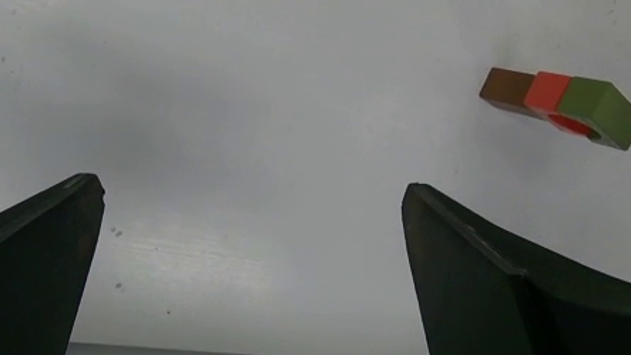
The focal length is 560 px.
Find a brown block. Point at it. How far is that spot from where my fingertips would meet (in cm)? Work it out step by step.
Where the fingertips would meet: at (249, 190), depth ~ 14.9 cm
Brown block: at (504, 90), depth ~ 47.8 cm
Ahead = object depth - fingertip depth = 47.8 - 14.9 = 32.9 cm
Right of the fingertips ~ 20.5 cm
Down from the fingertips ~ -4.8 cm
Total distance = sqrt(ahead**2 + right**2 + down**2) = sqrt(32.9**2 + 20.5**2 + (-4.8)**2) = 39.1 cm
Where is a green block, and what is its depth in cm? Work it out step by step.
Location: (593, 101)
Edges: (592, 129), (613, 87)
Apparent size = sqrt((613 - 592)**2 + (129 - 87)**2) = 47 px
Actual size ~ 3.3 cm
Distance = focal length * actual size / apparent size = 560 * 3.3 / 47 = 39.3 cm
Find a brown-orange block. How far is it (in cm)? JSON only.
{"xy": [549, 87], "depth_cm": 43.1}
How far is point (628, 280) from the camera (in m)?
0.705
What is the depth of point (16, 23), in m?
0.320
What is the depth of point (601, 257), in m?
0.663
